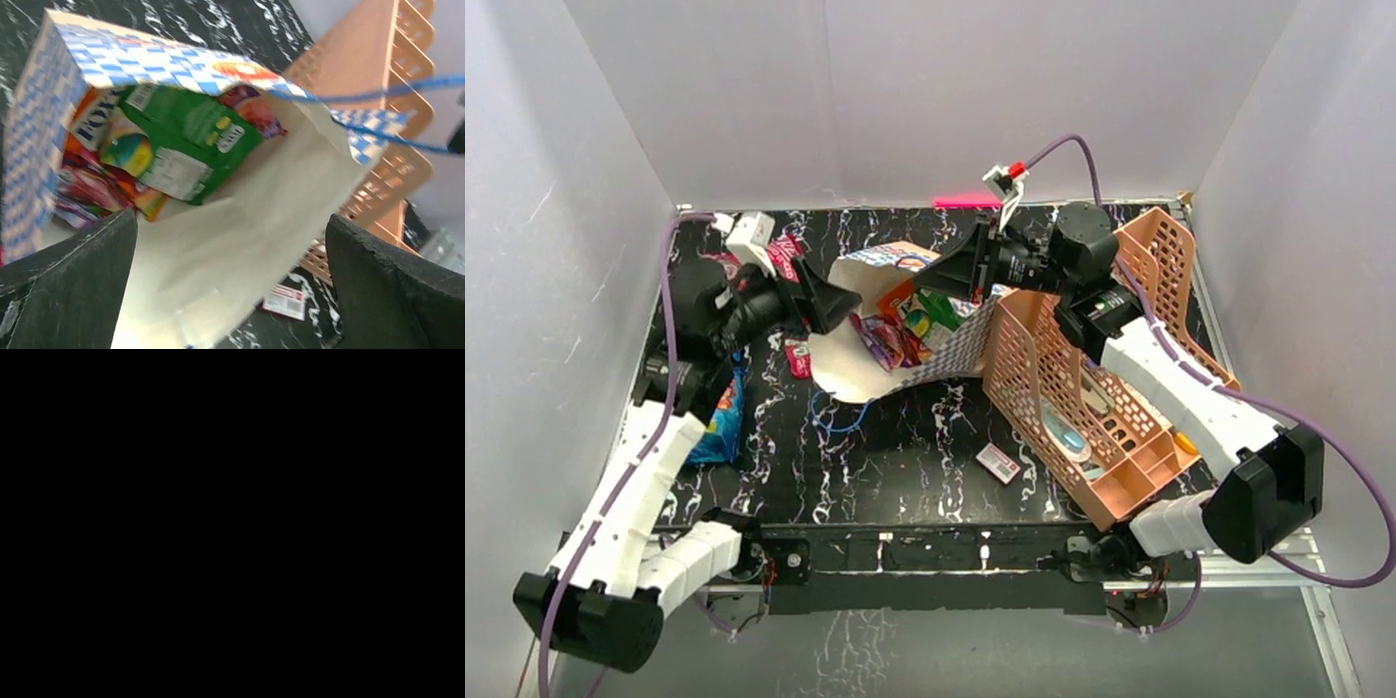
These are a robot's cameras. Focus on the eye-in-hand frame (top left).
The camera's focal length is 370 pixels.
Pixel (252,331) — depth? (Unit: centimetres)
The depth is 48.0 cm.
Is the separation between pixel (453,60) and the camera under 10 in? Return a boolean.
false
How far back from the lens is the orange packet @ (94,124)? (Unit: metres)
The orange packet @ (94,124) sits about 0.410 m away.
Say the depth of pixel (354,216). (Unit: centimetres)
Somewhere near 42.5 cm.
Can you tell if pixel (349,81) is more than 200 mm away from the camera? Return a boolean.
true
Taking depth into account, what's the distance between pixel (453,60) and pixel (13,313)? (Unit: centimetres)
About 82.5 cm, straight-line.
